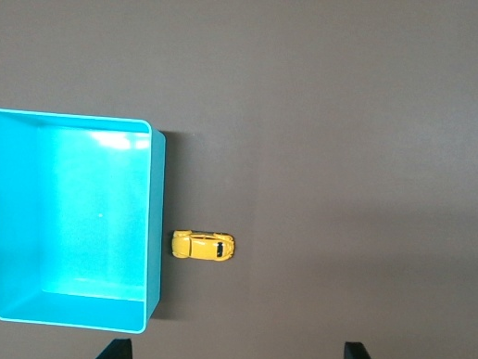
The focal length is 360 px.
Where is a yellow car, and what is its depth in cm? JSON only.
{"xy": [189, 245], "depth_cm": 60.6}
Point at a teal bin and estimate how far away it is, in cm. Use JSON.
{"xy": [76, 181], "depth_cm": 61.9}
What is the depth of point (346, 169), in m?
0.601
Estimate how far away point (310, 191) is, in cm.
61.0
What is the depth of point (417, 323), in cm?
64.5
